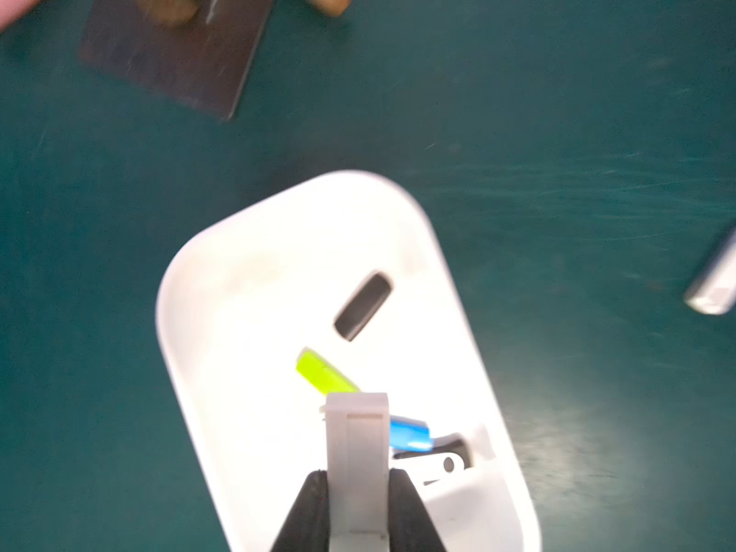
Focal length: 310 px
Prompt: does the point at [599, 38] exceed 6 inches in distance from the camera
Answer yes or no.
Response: Yes

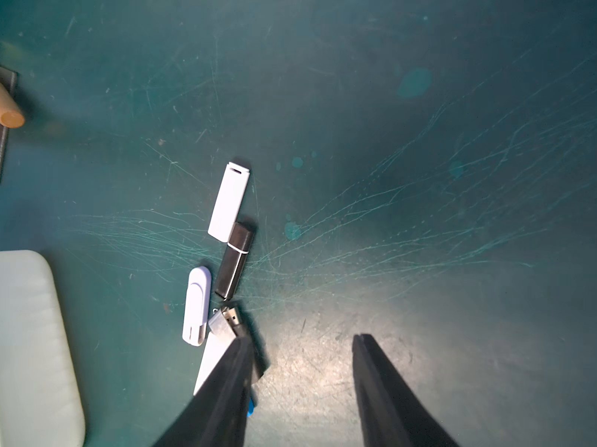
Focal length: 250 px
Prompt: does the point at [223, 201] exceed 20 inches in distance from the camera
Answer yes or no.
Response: No

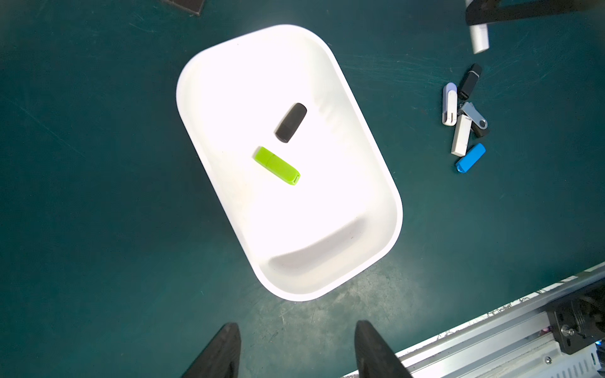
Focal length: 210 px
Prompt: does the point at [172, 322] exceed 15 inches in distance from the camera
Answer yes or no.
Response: No

